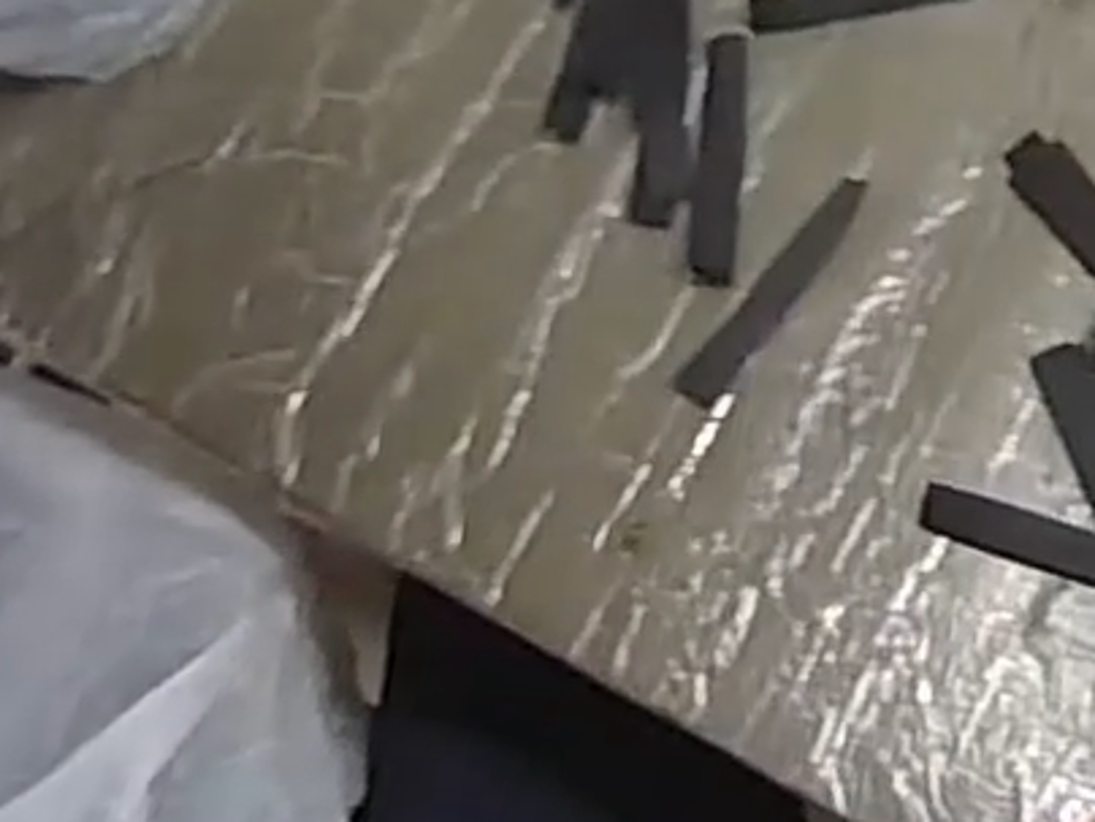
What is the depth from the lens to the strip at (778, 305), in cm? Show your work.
Opposite edges: (866, 182), (684, 399)
True size across the view ≈ 9.4 cm
Size in the image = sqrt((866 - 684)^2 + (399 - 182)^2) = 283 px
Focal length ≈ 1710 px
Depth = focal length * true size / size in the image = 1710 * 9.4 / 283 = 56.8 cm
